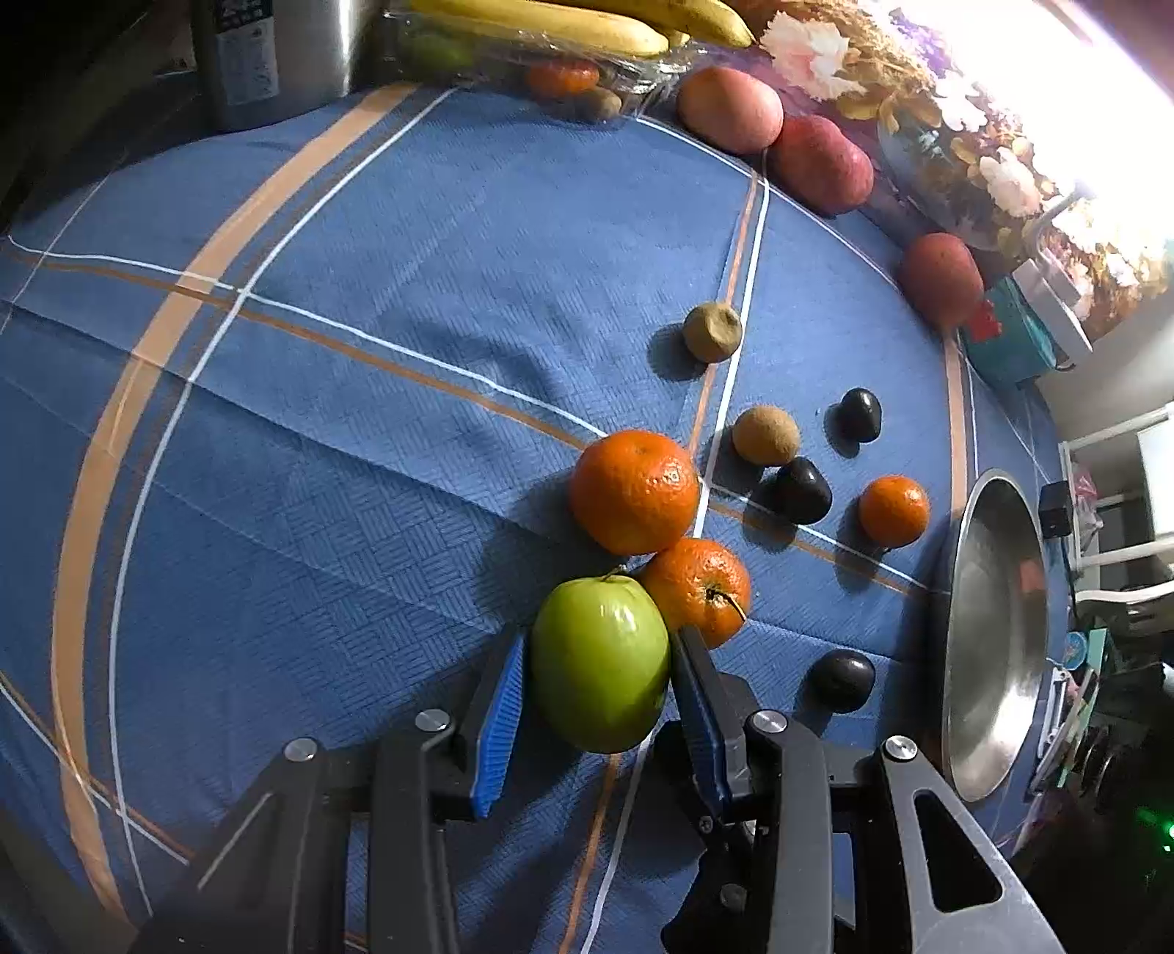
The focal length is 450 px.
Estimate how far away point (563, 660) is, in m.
0.110
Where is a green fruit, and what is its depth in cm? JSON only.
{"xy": [596, 637], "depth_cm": 10.9}
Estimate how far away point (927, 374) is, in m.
0.247
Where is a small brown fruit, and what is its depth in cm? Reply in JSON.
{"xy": [764, 432], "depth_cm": 15.9}
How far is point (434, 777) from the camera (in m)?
0.066
